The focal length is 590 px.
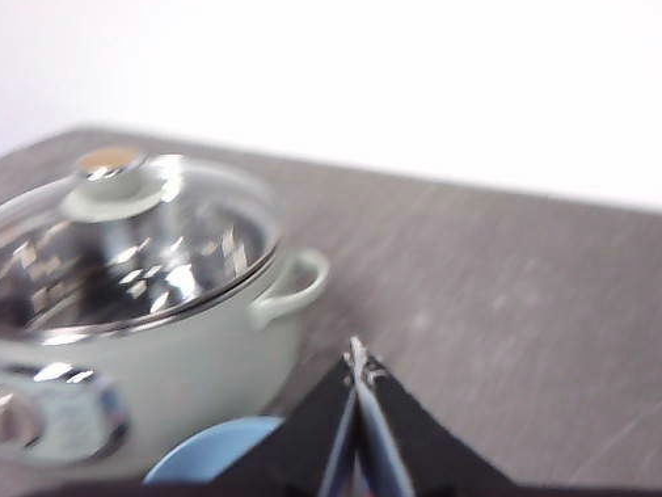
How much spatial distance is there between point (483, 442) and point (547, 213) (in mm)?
394

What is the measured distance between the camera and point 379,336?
0.540 metres

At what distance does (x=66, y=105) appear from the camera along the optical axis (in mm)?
1084

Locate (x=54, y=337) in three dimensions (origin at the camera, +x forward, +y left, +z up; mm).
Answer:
(347, 158, -51)

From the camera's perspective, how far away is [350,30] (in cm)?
79.6

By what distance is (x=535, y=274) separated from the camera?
616 millimetres

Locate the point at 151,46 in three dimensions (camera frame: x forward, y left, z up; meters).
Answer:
(0.949, 0.281, 0.317)

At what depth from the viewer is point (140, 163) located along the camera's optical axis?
41.6 cm

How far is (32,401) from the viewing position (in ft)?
1.167

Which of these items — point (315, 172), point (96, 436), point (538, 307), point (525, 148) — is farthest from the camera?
point (315, 172)

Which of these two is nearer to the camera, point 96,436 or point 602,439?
point 96,436

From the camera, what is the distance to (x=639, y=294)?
1.888ft

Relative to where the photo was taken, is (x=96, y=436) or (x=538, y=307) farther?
(x=538, y=307)

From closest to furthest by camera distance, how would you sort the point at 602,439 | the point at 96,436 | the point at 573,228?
the point at 96,436 < the point at 602,439 < the point at 573,228

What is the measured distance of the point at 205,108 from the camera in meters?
0.967

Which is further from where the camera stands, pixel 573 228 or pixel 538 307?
pixel 573 228

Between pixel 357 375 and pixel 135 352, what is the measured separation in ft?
0.876

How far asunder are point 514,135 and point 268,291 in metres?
0.494

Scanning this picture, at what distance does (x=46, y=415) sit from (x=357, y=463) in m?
0.296

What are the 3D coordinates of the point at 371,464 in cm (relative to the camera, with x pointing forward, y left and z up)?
(10.3, -0.7, -3.8)

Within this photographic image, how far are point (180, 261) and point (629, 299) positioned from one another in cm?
43.1

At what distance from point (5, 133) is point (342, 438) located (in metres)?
1.276

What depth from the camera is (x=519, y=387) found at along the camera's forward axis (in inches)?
18.63
